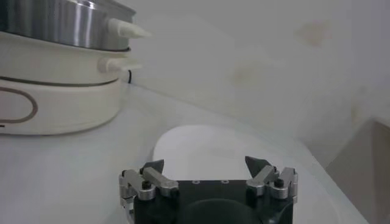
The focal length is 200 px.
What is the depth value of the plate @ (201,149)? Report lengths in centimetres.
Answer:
41.3 centimetres
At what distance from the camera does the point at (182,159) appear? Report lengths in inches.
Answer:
14.1 inches
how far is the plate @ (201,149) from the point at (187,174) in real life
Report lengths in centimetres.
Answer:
9.5 centimetres
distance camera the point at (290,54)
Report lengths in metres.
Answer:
0.610 metres
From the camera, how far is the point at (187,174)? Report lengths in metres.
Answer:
0.325 metres
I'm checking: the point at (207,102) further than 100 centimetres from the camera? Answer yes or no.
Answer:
no
